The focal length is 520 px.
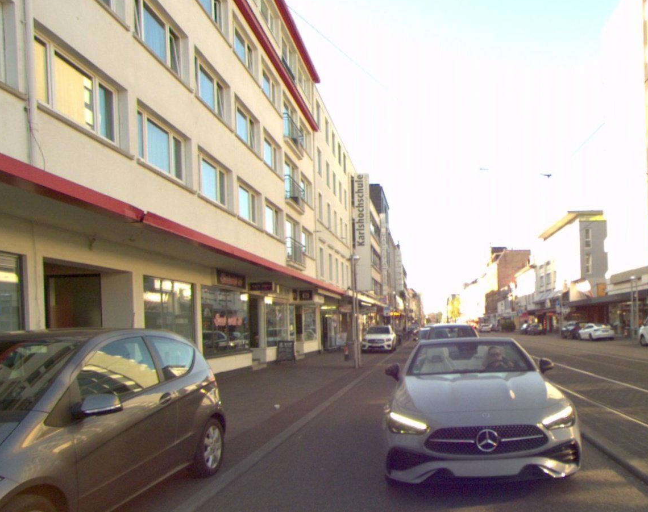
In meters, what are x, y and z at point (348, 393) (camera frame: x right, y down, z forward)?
(0.67, 3.46, 12.97)

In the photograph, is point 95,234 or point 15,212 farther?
point 95,234

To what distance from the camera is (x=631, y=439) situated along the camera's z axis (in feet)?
19.0

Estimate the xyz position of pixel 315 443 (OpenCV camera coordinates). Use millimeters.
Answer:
(-91, 2762, 7579)

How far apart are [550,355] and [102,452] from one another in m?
20.6

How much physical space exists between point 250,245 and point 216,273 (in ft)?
11.7

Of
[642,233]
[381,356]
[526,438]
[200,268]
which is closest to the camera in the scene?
[526,438]

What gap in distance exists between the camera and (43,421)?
3724 millimetres

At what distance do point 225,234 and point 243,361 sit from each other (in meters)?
4.21

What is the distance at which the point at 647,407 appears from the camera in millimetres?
7888

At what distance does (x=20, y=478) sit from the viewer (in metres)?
3.37

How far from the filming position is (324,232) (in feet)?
109

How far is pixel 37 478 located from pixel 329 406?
796cm

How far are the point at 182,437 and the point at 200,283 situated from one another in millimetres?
10848

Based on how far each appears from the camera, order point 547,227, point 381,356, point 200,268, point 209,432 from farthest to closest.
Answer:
point 547,227
point 381,356
point 200,268
point 209,432

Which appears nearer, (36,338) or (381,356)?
(36,338)

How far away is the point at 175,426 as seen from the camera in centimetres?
503

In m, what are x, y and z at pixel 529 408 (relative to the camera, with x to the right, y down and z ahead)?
(1.88, 1.38, 4.34)

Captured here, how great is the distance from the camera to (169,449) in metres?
4.84

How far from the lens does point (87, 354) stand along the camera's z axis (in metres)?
4.60

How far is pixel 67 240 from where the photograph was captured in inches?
424

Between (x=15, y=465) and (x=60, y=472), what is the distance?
0.34m

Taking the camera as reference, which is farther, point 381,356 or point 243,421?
point 381,356
